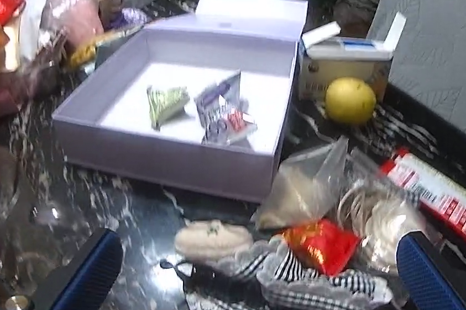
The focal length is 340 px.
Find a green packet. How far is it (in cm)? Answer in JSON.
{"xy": [165, 101], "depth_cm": 37.5}
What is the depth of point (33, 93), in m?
0.402
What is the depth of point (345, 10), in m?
1.990
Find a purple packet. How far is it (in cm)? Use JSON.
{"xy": [225, 114], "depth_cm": 31.5}
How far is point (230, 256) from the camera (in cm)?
19.7
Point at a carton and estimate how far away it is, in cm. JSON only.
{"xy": [346, 59], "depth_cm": 39.1}
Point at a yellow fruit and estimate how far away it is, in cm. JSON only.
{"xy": [350, 100], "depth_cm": 35.6}
